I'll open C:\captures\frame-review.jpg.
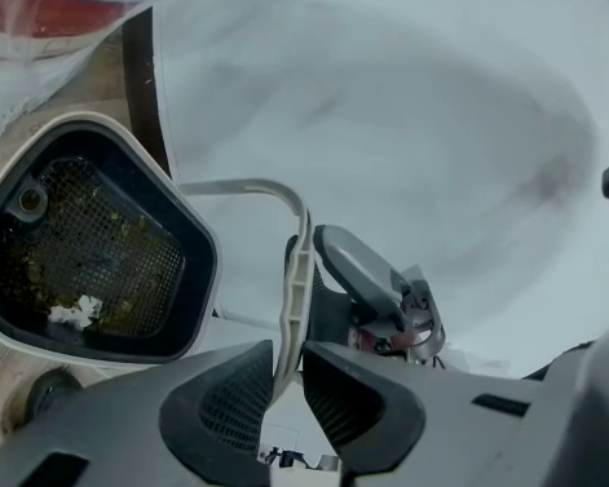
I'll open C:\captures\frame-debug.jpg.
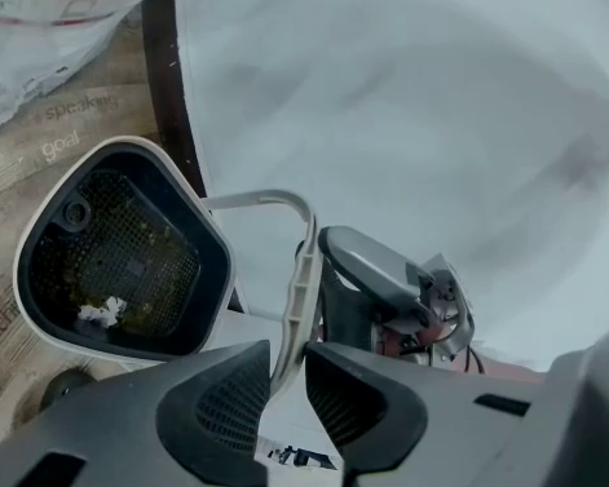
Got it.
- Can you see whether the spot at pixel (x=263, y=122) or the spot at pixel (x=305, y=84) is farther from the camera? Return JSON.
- {"answer": "spot at pixel (x=263, y=122)"}
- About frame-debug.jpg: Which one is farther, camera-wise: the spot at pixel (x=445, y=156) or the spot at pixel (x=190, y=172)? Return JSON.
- {"answer": "spot at pixel (x=190, y=172)"}
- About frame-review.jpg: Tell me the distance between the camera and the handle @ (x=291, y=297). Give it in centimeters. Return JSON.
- {"answer_cm": 11.6}
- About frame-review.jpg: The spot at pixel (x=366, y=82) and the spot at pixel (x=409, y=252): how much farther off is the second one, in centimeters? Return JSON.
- {"answer_cm": 12.2}
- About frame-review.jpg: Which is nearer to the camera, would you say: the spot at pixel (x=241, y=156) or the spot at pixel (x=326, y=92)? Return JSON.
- {"answer": "spot at pixel (x=326, y=92)"}
